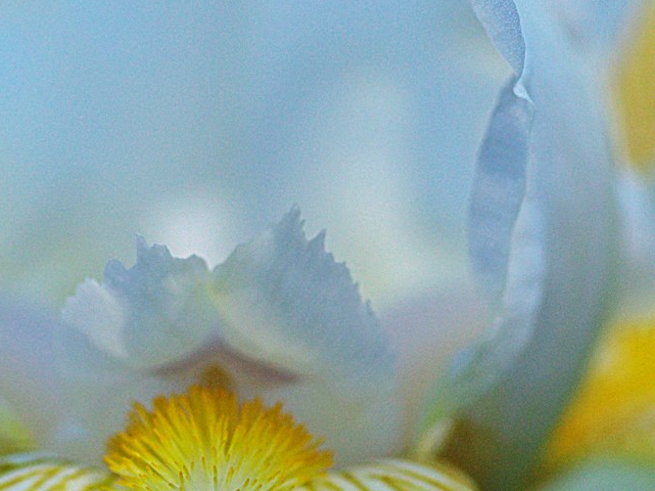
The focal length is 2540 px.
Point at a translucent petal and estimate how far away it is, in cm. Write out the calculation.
Location: (236, 336)
Opposite edges: (63, 331), (392, 351)
Span in pixels = √((392 − 63)² + (351 − 331)²) = 330 px
Actual span ≈ 1.9 cm
Depth = focal length × actual span ÷ span in pixels = 2540 × 1.9 ÷ 330 = 14.6 cm
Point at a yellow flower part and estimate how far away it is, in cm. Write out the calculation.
Location: (210, 468)
Opposite edges: (113, 486), (330, 454)
Span in pixels = √((330 − 113)² + (486 − 454)²) = 219 px
Actual span ≈ 1.3 cm
Depth = focal length × actual span ÷ span in pixels = 2540 × 1.3 ÷ 219 = 15.1 cm
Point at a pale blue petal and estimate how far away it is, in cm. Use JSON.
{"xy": [542, 54], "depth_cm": 16.6}
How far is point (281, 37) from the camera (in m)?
0.195
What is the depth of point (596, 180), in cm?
17.2
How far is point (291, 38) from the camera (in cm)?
19.5
